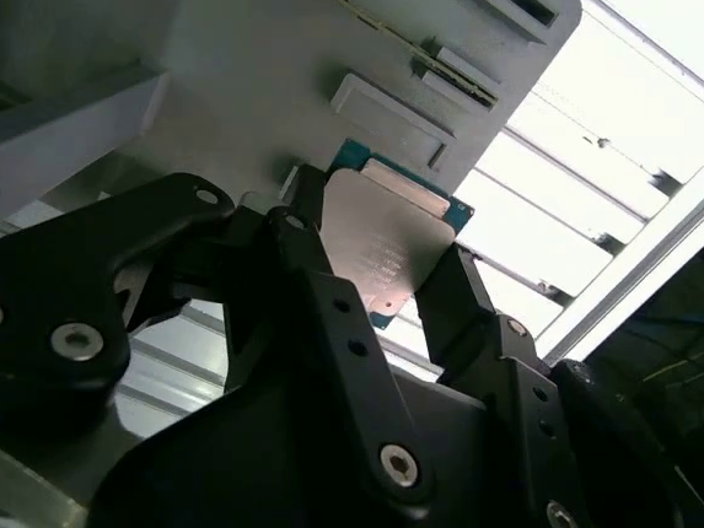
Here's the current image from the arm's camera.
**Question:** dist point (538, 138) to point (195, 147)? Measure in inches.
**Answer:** 6.5

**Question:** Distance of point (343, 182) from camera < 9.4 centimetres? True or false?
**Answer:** False.

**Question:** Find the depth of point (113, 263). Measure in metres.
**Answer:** 0.077

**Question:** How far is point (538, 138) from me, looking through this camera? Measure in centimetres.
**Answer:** 23.4

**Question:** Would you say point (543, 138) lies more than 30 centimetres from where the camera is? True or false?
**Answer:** False.

